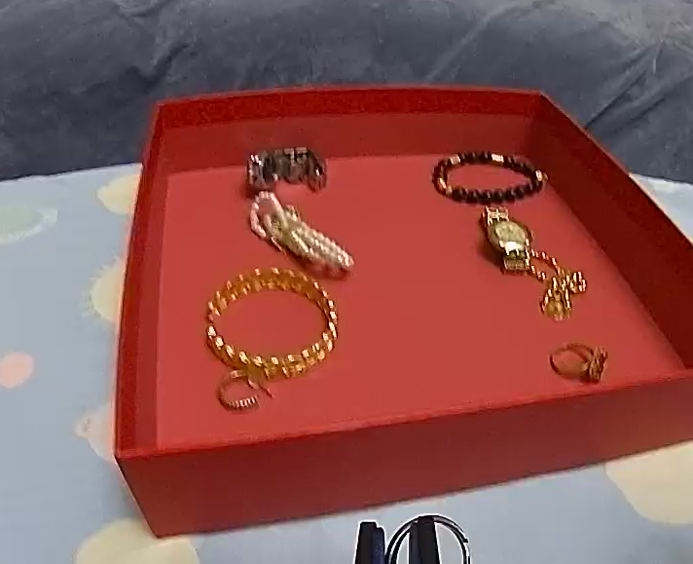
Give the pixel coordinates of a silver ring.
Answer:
[434,543]

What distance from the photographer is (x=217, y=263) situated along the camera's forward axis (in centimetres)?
29.1

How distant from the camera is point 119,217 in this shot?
32.2 centimetres

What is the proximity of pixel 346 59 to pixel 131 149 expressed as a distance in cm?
31.4

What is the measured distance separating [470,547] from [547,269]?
0.164 meters

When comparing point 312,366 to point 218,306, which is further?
point 218,306

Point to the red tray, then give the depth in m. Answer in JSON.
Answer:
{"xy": [419, 460], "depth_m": 0.179}

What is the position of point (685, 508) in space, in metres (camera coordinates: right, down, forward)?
(0.131, 0.084, 0.194)

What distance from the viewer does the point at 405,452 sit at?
17.3 cm

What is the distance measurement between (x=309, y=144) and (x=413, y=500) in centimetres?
23.5

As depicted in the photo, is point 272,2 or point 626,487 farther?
point 272,2

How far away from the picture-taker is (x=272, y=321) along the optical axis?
26.2cm

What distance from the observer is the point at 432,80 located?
0.774 meters

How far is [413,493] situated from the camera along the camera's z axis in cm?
19.2

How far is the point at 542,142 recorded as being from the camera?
372mm

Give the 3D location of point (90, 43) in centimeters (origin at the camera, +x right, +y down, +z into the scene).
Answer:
(-34.8, -33.6, 72.7)

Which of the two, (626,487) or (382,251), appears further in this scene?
(382,251)

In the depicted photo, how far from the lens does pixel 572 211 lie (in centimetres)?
34.3

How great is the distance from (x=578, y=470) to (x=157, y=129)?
26.6cm
